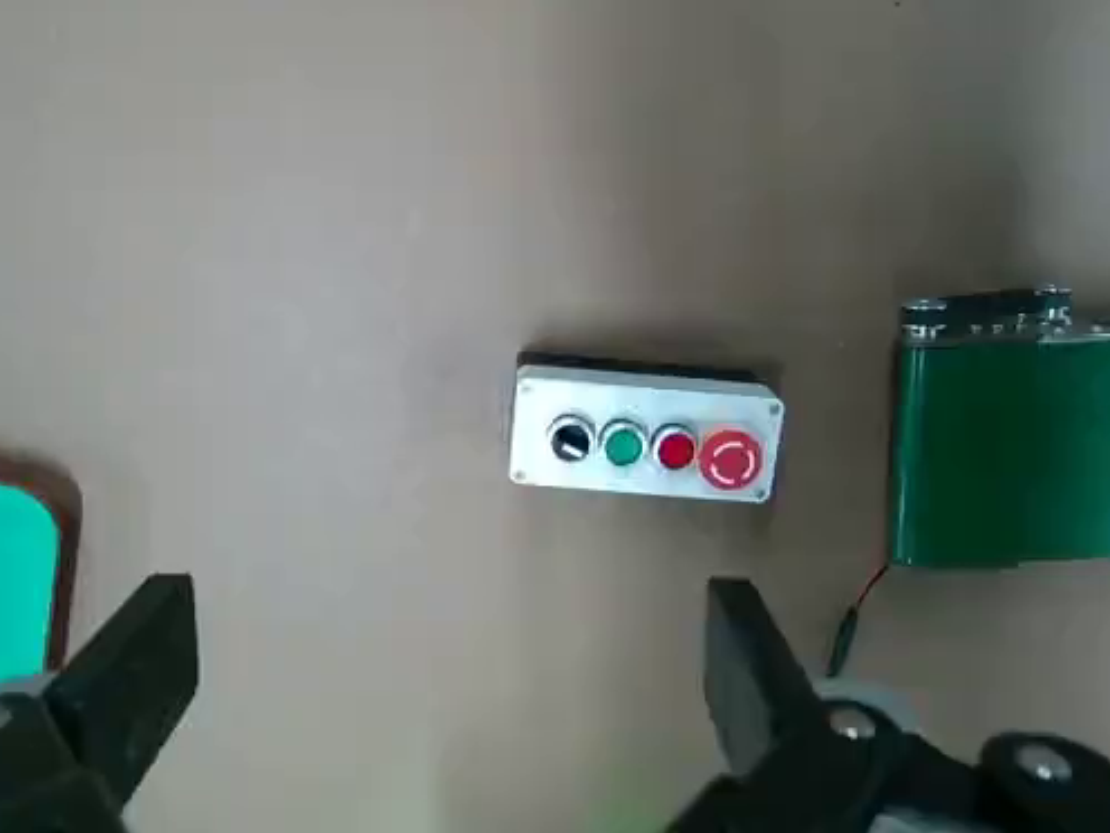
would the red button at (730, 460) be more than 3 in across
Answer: no
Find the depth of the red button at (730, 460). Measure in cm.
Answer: 53.5 cm
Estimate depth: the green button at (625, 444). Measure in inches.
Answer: 21.4 in
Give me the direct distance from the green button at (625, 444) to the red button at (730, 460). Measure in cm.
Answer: 6.5 cm
